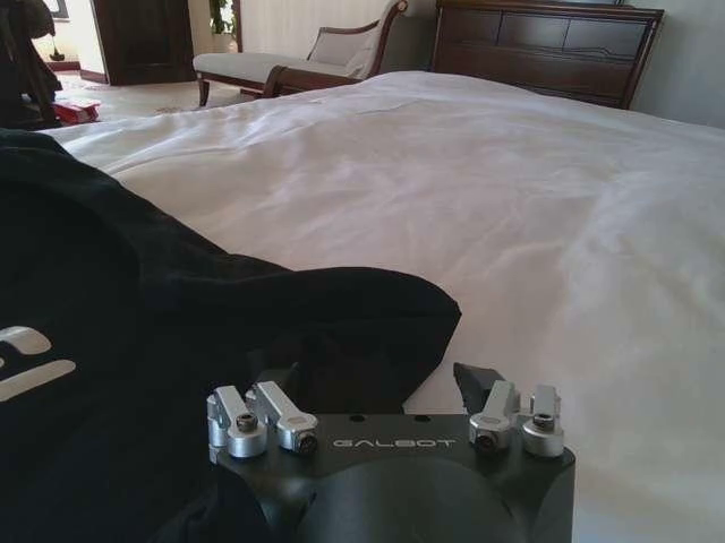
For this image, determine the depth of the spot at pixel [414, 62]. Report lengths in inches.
approximately 114.7 in
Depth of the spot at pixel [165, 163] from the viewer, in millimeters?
approximately 442 mm
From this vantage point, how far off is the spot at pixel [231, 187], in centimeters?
approximately 42.6 cm
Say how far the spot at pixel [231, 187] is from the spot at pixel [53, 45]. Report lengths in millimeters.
approximately 4886 mm
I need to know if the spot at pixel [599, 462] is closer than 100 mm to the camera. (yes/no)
no
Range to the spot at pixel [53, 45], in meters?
approximately 4.011 m
